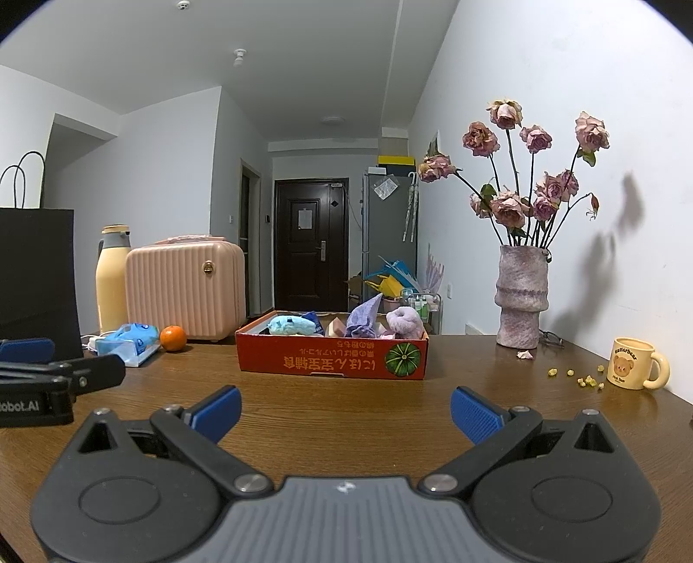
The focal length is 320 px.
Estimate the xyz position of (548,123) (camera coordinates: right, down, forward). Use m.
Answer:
(0.618, -0.582, 0.721)

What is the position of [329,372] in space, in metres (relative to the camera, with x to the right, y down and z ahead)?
(-0.029, 0.098, 0.528)

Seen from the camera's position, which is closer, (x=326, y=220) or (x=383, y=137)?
(x=383, y=137)

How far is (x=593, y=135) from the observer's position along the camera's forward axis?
40.4 cm

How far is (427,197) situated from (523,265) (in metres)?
2.220

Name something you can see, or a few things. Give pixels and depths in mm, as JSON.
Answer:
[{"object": "tabletop", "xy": [346, 402], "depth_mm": 437}, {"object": "blue plush", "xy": [291, 325], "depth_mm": 572}, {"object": "purple cloth", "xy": [364, 320], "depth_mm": 569}, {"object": "red box", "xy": [331, 361], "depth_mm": 523}]

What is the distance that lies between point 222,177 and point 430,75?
221.7 centimetres

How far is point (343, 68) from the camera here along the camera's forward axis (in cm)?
232.4

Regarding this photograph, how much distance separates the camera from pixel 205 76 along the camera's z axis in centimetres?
221.3

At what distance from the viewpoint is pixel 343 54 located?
6.834 feet

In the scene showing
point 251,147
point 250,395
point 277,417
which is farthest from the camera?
point 251,147

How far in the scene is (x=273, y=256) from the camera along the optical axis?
16.306 feet

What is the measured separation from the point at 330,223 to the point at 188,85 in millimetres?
3019

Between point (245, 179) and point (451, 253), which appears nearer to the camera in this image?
point (451, 253)

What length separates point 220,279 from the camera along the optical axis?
2.221 ft

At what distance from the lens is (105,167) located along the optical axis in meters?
2.573

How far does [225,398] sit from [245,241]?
4287 millimetres

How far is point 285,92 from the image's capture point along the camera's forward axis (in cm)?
279.9
